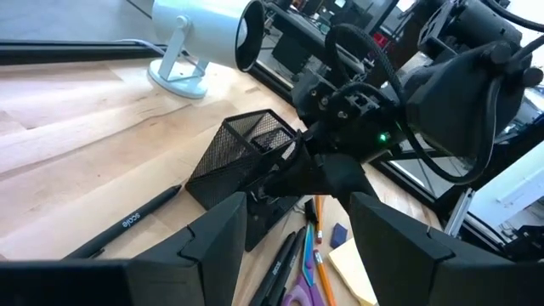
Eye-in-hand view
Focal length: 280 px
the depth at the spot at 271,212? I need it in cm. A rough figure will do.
Around 35 cm.
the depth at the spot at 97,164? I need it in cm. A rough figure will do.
Around 27 cm.
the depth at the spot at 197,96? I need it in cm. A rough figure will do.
Around 49 cm.
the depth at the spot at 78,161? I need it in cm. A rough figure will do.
Around 26 cm.
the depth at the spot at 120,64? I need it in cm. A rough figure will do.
Around 43 cm.
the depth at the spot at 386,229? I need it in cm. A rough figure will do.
Around 8 cm.
